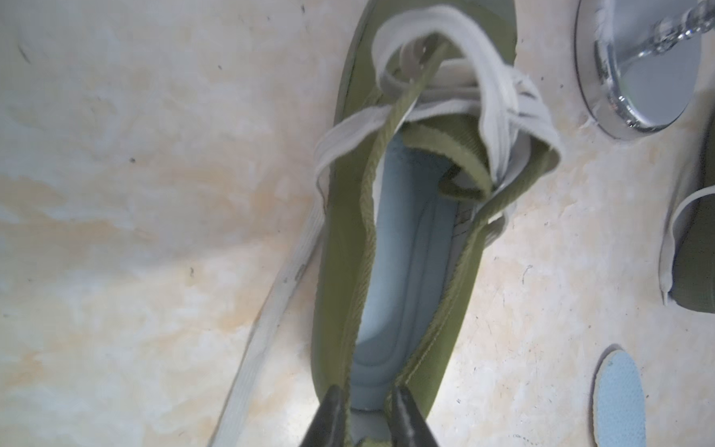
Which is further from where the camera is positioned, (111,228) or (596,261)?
(596,261)

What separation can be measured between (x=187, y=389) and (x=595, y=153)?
1.149 ft

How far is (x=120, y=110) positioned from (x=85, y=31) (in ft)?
0.103

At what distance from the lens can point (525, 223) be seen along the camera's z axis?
21.7 cm

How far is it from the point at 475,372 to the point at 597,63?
9.91 inches

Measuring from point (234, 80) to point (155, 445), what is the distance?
7.03 inches

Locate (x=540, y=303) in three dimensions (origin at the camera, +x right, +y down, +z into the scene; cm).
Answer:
(15.5, 6.4, 22.5)

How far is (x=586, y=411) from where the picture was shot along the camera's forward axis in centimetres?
25.2

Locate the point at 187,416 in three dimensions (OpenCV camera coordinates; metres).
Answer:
(-0.089, 0.095, 0.136)

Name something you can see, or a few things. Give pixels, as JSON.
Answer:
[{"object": "pale blue insole", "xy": [404, 259]}]

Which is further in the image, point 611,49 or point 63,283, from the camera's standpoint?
point 611,49

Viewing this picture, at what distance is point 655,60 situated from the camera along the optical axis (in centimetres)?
23.4

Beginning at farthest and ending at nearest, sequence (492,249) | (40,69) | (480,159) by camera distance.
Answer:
(492,249) > (40,69) > (480,159)

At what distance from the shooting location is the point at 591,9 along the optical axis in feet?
0.735

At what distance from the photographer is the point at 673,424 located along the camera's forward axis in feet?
1.027

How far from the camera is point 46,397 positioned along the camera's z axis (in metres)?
0.117

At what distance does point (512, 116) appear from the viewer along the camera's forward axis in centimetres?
8.5

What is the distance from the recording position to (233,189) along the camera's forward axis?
5.63 inches
